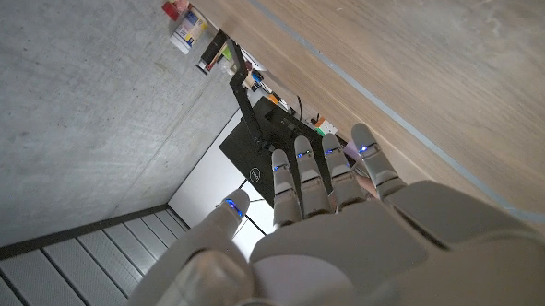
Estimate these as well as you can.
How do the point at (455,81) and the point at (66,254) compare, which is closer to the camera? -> the point at (455,81)
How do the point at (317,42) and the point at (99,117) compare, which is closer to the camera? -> the point at (317,42)
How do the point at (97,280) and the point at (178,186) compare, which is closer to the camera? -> the point at (97,280)
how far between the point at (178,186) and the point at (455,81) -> 261 cm
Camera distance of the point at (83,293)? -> 121 cm
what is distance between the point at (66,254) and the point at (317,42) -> 190 cm
